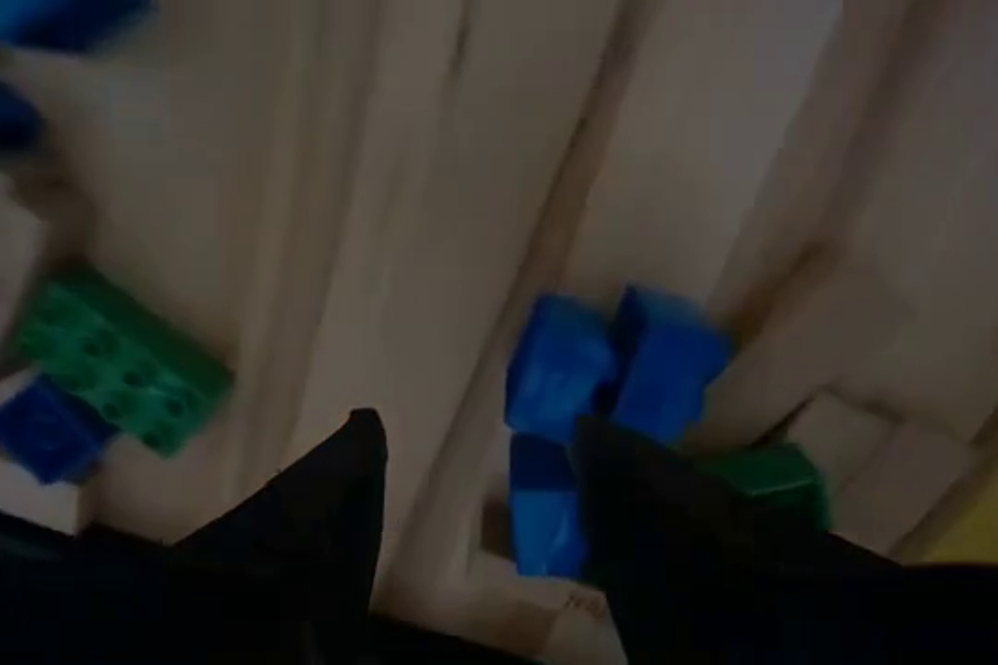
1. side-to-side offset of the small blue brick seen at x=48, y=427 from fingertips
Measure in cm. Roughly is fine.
That's 14 centimeters to the left.
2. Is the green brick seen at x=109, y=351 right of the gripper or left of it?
Easy: left.
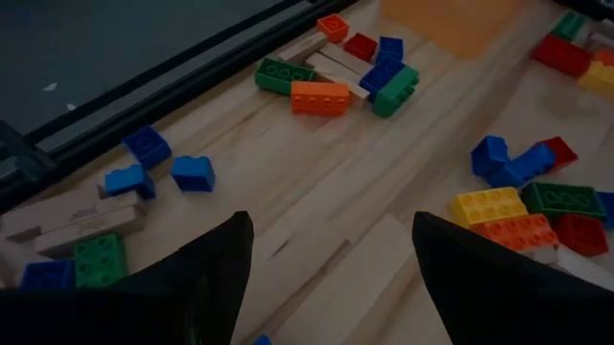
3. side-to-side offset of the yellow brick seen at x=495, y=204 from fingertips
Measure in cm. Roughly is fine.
That's 17 centimeters to the right.
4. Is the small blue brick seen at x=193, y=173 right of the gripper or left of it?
Easy: left.
